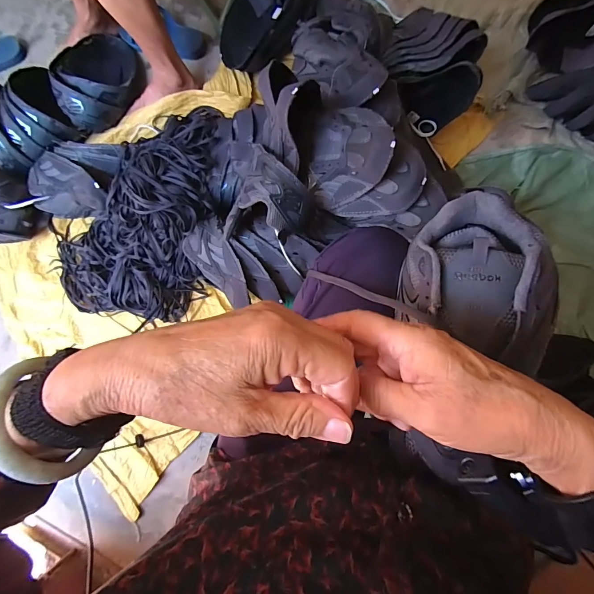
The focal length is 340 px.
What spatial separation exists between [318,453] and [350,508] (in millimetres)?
92

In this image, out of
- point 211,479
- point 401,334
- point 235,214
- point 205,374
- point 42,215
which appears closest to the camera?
point 205,374

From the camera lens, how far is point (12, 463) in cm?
17.8

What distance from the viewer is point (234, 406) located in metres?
0.168

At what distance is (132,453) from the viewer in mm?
786

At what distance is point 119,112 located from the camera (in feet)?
2.967

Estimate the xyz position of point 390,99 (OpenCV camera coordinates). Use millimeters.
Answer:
(176, -374, 632)

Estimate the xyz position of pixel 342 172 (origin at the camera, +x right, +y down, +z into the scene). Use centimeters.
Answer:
(7.5, -20.8, 56.1)

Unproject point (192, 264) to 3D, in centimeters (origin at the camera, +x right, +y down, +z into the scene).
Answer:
(-22.9, -7.2, 74.6)

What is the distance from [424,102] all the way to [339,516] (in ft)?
2.595

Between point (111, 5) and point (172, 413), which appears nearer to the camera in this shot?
point (172, 413)

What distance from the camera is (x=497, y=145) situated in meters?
0.850

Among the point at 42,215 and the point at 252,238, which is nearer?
the point at 252,238

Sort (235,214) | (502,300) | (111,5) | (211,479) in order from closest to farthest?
(502,300)
(211,479)
(235,214)
(111,5)

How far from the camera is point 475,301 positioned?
27.5 cm

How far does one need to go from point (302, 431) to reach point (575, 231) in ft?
3.010

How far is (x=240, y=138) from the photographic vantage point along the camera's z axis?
73.3 cm

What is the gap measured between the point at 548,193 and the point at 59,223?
4.011 ft

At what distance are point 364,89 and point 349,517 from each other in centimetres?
62.5

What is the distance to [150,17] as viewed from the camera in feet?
2.320

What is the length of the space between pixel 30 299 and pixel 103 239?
0.777 feet

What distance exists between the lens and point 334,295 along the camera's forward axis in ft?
1.255

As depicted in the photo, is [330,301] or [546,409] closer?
[546,409]
